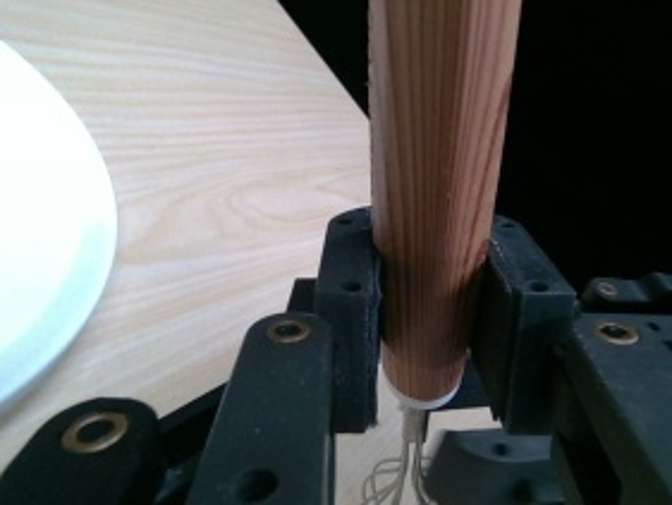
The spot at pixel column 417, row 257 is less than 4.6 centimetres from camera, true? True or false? False.
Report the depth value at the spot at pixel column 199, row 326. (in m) 0.230 metres.
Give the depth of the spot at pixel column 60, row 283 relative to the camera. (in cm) 18.9 centimetres.
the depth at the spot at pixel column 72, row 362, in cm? 18.8 centimetres.
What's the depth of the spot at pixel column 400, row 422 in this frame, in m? 0.263 metres.
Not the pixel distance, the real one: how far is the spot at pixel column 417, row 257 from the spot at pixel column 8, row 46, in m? 0.256 metres.
